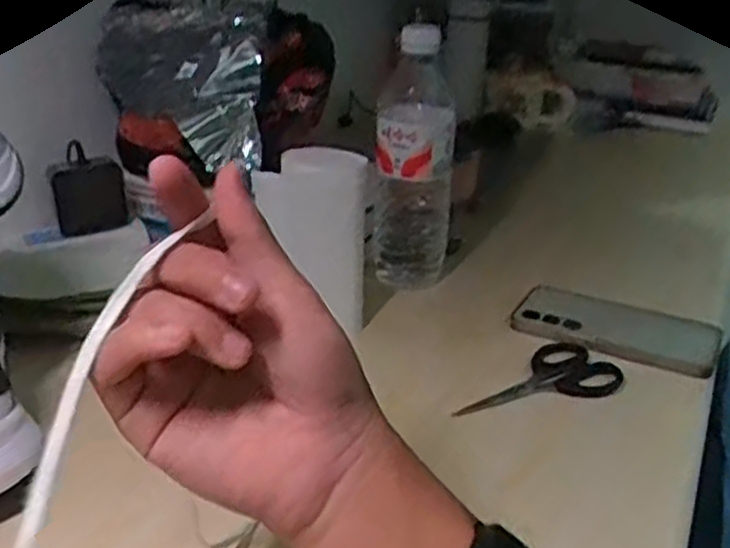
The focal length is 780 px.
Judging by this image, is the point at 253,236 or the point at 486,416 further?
the point at 486,416

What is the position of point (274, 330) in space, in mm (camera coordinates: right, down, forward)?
(-33, 20, 282)

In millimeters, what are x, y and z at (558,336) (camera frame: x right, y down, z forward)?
(157, 51, 632)

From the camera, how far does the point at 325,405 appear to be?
284 mm

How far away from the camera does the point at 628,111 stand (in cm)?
115.5

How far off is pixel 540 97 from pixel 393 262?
0.77 meters

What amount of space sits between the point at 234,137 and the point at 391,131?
0.16 meters

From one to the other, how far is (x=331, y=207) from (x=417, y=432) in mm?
181

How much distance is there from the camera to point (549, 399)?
53.8cm

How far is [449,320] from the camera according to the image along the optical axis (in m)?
0.65

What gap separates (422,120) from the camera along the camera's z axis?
0.66 meters

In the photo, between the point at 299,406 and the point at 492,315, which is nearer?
the point at 299,406

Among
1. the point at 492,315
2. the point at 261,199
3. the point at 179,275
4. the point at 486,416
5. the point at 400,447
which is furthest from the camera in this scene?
the point at 492,315

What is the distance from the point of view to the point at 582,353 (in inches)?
23.88

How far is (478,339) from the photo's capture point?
2.089 ft

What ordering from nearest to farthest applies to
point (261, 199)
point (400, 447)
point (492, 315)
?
1. point (400, 447)
2. point (261, 199)
3. point (492, 315)

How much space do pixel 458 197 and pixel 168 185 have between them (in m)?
0.54

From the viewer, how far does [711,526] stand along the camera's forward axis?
0.50 metres

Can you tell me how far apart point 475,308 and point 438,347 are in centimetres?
7.3

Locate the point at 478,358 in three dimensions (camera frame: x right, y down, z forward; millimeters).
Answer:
(90, 67, 617)

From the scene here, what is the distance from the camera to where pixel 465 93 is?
1.28 meters

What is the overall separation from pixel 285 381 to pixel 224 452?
0.03 meters

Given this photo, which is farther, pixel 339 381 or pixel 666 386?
pixel 666 386
